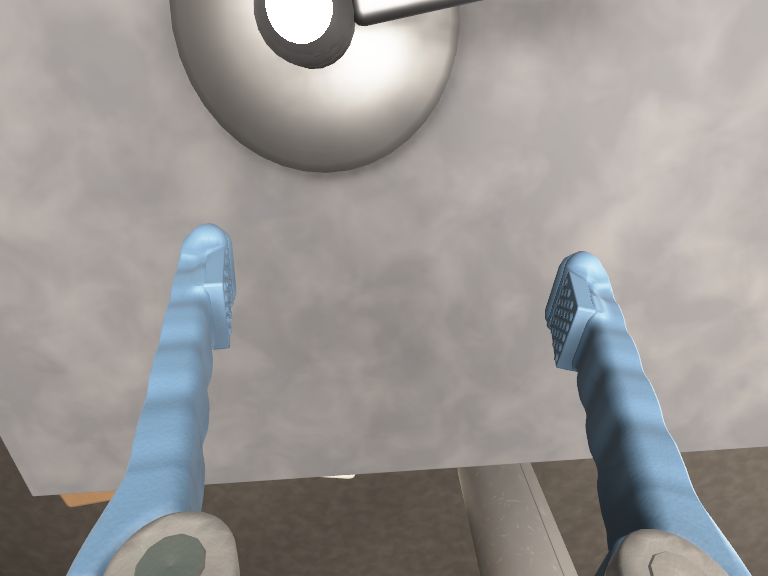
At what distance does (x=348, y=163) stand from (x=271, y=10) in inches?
3.68

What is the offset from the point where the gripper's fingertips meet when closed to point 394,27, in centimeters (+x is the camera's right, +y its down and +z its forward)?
(0.1, -12.8, 5.1)

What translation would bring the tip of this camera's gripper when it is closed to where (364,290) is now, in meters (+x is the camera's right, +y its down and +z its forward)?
(-0.019, 0.008, 0.139)

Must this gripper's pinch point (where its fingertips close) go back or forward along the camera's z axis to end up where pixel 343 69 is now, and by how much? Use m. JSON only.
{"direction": "forward", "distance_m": 0.054}

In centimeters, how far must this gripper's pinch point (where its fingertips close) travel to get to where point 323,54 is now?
10.7

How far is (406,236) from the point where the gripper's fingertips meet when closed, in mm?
128

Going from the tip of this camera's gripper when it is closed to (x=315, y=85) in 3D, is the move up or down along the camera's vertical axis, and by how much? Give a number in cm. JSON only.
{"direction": "up", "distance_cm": 10.2}

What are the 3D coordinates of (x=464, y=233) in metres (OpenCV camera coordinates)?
(0.055, -0.037, 0.300)

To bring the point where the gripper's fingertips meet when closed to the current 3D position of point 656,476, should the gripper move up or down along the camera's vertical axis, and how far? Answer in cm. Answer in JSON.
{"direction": "down", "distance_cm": 4.3}

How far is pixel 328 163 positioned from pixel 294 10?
8.8cm

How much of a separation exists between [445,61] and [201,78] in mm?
134

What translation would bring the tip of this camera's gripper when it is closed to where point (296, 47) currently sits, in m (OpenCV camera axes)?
(-0.043, -0.099, 0.016)

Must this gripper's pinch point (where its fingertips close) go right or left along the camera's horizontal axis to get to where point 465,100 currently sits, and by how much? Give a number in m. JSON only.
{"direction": "right", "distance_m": 0.045}

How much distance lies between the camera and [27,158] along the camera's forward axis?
276mm

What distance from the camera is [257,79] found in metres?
0.236

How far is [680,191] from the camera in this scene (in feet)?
0.956

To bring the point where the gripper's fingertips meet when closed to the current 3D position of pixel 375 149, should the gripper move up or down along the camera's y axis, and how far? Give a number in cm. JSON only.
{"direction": "up", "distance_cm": 7.6}

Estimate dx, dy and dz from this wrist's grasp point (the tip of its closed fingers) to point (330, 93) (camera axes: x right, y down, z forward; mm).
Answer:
(-33, -99, 61)

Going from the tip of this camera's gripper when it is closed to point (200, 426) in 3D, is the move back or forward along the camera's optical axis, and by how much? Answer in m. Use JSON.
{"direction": "back", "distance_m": 0.072}

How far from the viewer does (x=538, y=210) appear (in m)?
0.295
